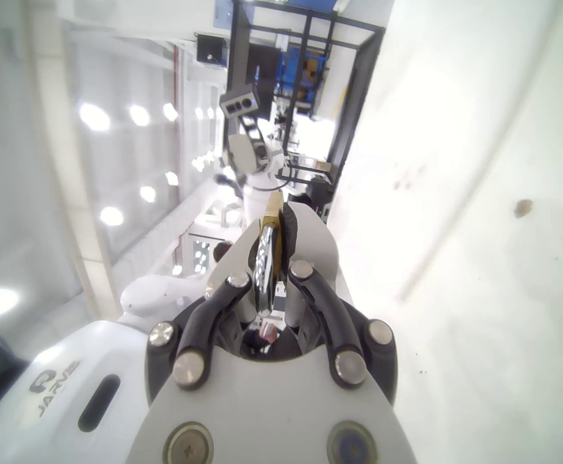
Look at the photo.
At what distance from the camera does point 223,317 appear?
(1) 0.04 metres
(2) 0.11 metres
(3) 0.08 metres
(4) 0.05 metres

(3)

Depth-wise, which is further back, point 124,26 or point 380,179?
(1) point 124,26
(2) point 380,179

(1)

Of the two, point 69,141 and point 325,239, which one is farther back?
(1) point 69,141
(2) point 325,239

(1)

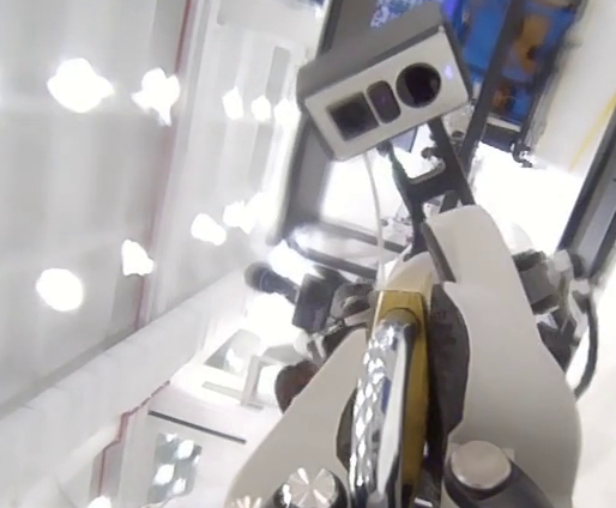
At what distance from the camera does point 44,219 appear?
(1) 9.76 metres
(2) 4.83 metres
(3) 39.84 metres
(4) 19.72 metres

(2)

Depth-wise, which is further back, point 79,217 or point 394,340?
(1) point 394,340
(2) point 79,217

(2)

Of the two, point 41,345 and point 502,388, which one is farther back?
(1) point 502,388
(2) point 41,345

(2)

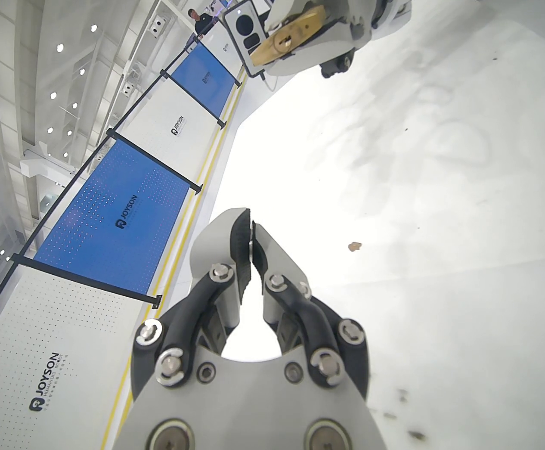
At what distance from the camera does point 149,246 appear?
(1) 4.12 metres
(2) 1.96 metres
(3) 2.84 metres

(2)

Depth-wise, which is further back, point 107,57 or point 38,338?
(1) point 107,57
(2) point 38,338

(1)

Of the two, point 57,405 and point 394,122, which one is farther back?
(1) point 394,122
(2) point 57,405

(2)

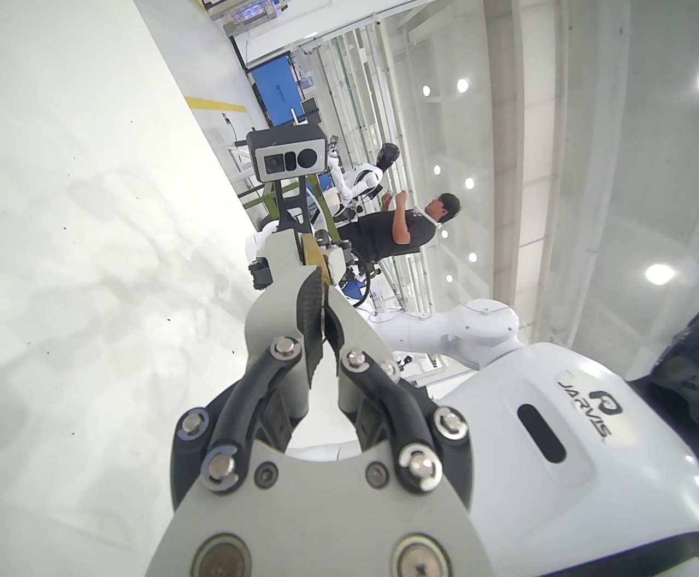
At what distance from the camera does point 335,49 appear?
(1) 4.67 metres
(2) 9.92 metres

(1)

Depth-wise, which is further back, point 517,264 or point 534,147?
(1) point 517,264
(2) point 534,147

(1)

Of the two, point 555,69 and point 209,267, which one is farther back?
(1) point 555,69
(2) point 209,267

(1)

